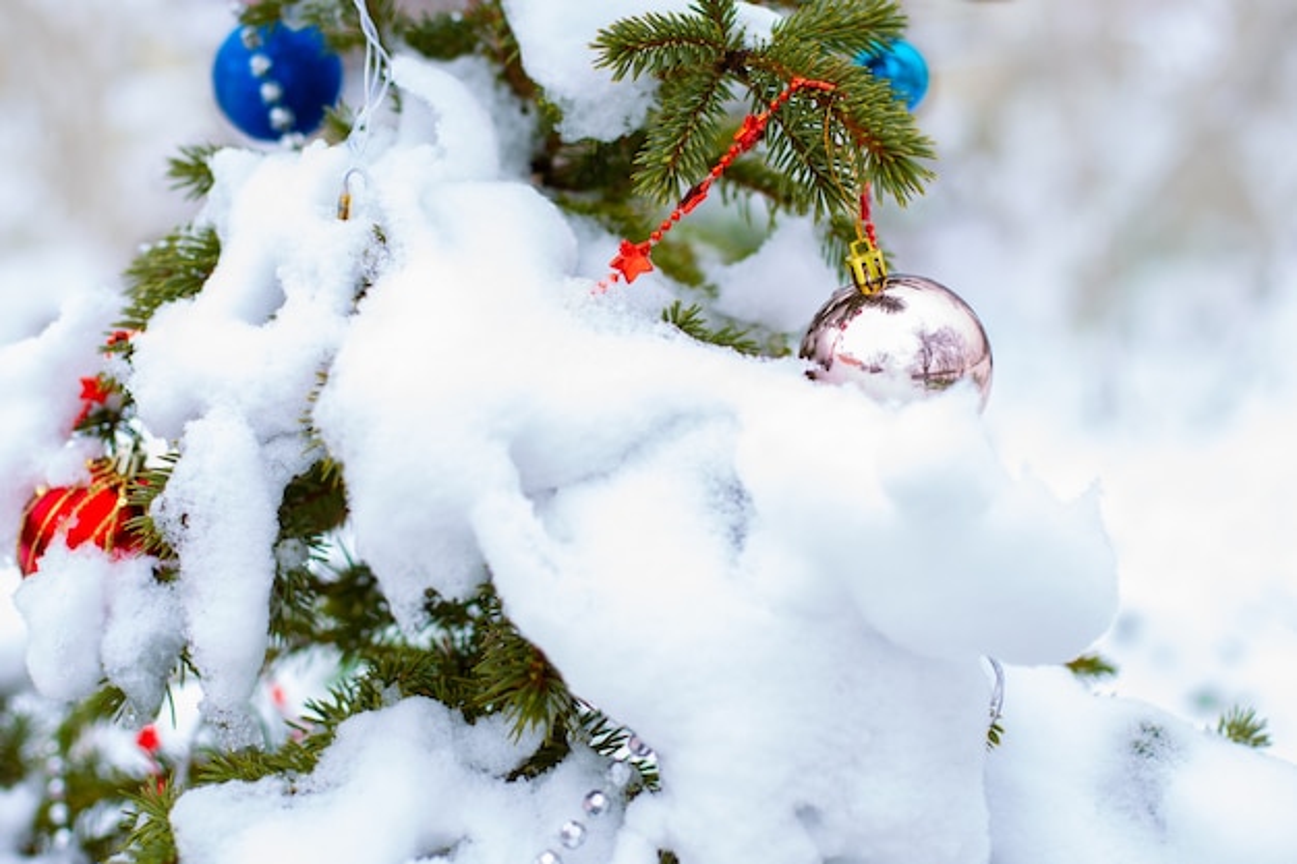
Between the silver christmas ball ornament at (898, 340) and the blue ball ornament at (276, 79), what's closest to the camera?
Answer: The silver christmas ball ornament, by the look of it.
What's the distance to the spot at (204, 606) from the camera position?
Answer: It's 526 mm away.
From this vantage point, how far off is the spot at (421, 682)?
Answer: Approximately 565 mm.
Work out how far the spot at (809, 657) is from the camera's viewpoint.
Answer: It's about 468 mm away.
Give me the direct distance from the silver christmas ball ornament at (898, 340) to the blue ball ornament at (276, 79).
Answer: It comes to 331 mm.
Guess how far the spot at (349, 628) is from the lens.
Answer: 717 mm, roughly.
